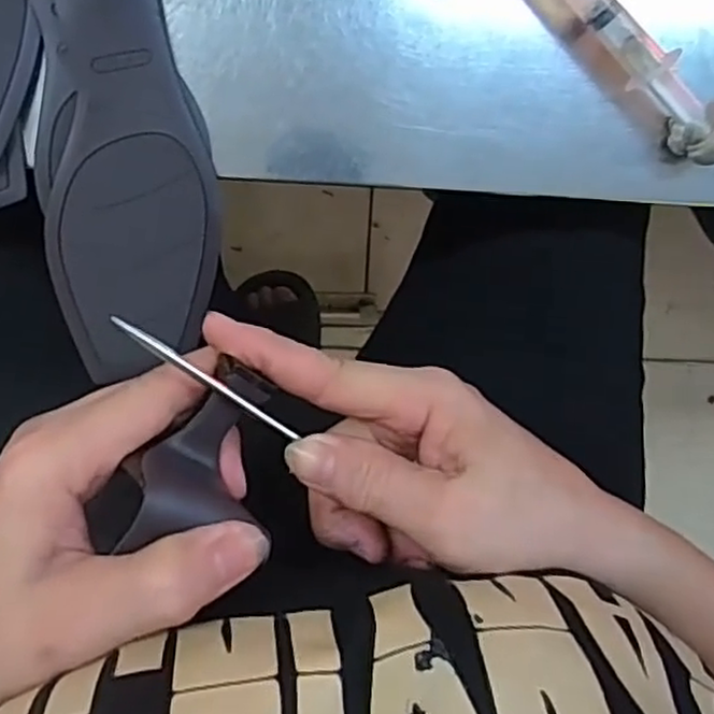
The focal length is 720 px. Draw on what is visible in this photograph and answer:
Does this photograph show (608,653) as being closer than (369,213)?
Yes

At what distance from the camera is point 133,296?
1.143 ft

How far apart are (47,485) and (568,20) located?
0.315 meters

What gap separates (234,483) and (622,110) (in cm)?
26.9

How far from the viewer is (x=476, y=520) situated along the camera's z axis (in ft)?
0.812

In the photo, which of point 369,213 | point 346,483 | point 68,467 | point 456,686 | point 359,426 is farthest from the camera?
point 369,213

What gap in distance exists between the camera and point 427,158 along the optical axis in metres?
0.351

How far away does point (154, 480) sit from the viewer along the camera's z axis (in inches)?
9.33

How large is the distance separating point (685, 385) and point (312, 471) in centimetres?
128.1

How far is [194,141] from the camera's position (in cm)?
33.5

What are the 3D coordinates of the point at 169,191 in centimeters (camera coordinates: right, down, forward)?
(-9.0, -8.0, 33.9)

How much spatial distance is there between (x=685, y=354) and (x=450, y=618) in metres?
1.254

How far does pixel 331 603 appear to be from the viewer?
0.789ft

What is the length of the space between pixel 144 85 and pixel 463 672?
27.1 cm

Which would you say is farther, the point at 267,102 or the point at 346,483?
the point at 267,102

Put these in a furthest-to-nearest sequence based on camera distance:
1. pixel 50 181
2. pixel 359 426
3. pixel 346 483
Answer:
pixel 50 181 → pixel 359 426 → pixel 346 483

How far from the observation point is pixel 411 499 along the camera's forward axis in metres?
0.252

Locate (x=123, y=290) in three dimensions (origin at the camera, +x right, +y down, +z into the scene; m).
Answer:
(-0.112, -0.033, 0.347)

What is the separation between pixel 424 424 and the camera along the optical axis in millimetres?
265

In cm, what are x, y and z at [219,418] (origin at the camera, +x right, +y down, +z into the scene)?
(-4.8, 2.0, 26.0)

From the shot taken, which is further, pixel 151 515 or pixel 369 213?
pixel 369 213

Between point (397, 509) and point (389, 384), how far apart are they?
1.66 inches

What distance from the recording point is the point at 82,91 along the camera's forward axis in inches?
12.60
